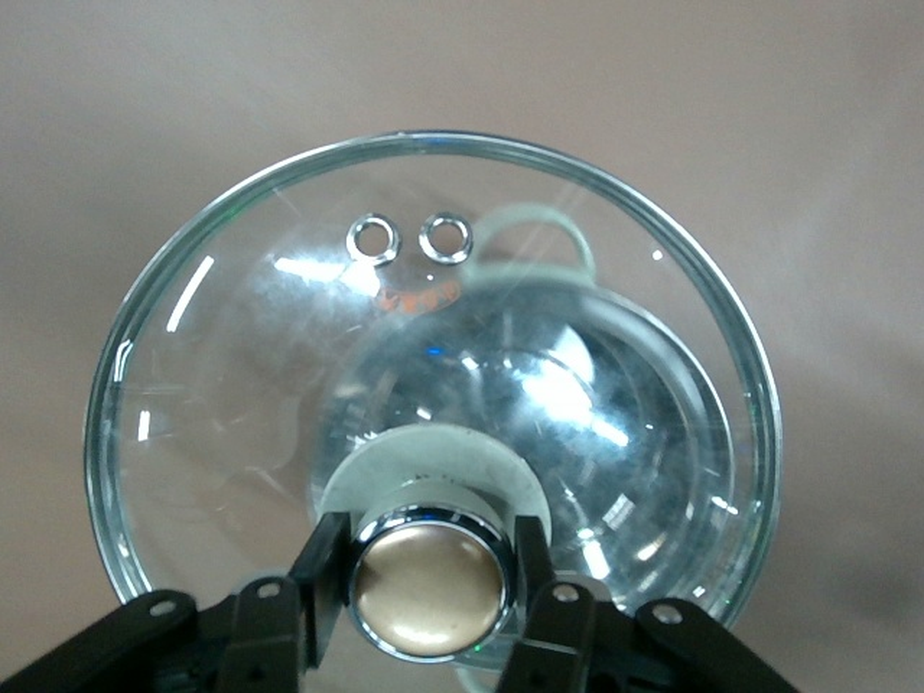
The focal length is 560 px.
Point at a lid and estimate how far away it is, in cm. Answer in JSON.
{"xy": [464, 282], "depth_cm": 20.5}
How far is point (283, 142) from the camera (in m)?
0.407
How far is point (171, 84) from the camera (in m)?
0.400
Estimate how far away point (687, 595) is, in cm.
20.9
